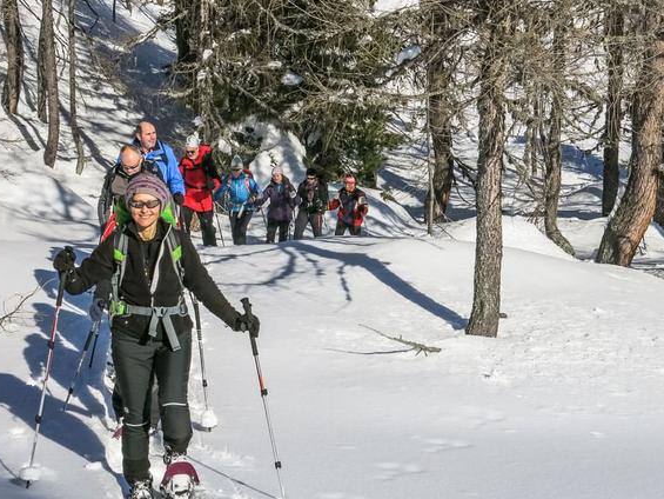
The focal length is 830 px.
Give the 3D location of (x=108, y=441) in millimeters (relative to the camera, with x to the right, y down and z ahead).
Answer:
(-1578, 1359, 5806)

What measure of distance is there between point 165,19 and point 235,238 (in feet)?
32.5

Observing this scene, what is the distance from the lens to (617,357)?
947 cm

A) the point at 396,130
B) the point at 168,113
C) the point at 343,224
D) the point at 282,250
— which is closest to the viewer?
the point at 282,250

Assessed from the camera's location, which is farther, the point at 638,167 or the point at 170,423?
the point at 638,167

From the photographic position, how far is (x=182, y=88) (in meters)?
22.5

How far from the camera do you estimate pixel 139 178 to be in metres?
4.57

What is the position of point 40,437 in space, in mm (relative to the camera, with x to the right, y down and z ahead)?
(-2091, 1346, 5876)

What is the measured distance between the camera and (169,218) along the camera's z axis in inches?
185

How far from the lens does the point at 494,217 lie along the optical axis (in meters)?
10.0

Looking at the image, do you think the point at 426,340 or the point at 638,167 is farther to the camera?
the point at 638,167

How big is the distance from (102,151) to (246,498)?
24.8 m

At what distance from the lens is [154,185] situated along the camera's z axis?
14.9 ft

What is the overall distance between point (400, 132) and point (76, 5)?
2325 cm

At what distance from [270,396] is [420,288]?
14.7ft

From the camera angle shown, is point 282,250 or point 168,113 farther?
point 168,113

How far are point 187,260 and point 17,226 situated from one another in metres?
14.2

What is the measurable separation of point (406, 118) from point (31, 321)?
36.8 m

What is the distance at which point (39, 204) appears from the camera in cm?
2130

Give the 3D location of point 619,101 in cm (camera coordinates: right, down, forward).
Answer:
(413, -212, 1208)

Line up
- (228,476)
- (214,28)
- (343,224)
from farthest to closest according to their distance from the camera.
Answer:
1. (214,28)
2. (343,224)
3. (228,476)

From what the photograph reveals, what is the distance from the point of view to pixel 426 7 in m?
9.39

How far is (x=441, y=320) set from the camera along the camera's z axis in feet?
35.4
